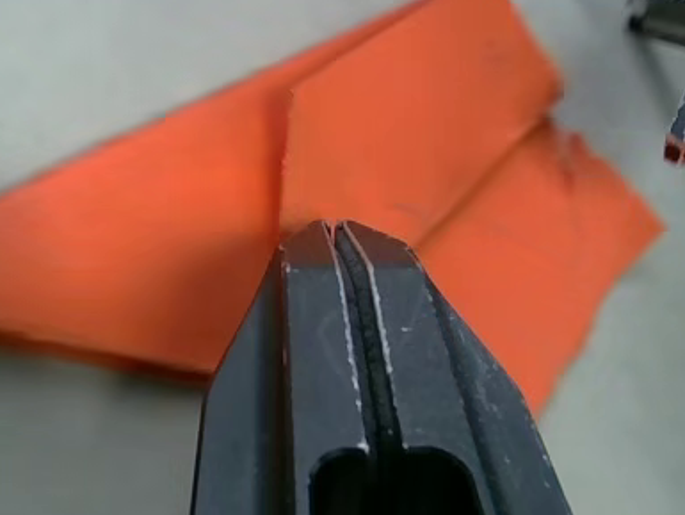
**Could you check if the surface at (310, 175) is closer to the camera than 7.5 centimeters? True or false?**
false

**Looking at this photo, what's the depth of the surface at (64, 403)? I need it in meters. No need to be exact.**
approximately 0.08 meters

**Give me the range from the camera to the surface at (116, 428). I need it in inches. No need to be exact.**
approximately 3 inches

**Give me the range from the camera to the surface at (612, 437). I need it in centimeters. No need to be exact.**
approximately 13 centimeters

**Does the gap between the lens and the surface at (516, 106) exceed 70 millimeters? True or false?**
true

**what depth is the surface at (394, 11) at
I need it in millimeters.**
approximately 148 millimeters

